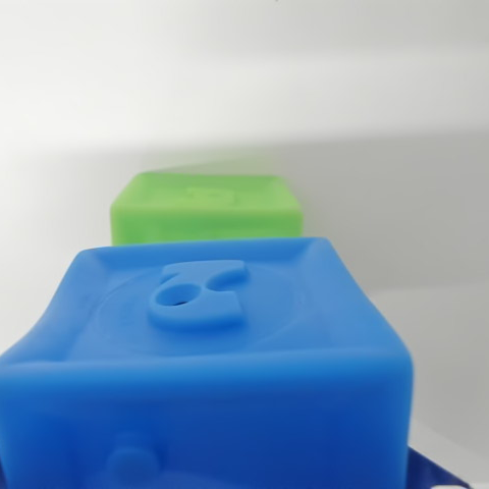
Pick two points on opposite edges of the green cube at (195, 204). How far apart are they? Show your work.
Actual size ≈ 5.7 cm
Edges: (111, 209), (297, 200)
Apparent size = √((297 − 111)² + (209 − 200)²) = 186 px
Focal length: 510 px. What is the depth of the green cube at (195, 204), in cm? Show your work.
Distance from the camera = focal length × actual size ÷ apparent size = 510 × 5.7 ÷ 186 = 15.6 cm
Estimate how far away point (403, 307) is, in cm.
20.3
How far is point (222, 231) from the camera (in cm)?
14.1
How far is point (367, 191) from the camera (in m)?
0.19
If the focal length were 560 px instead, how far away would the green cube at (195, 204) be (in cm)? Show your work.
Distance from the camera = focal length × actual size ÷ apparent size = 560 × 5.7 ÷ 186 = 17.2 cm
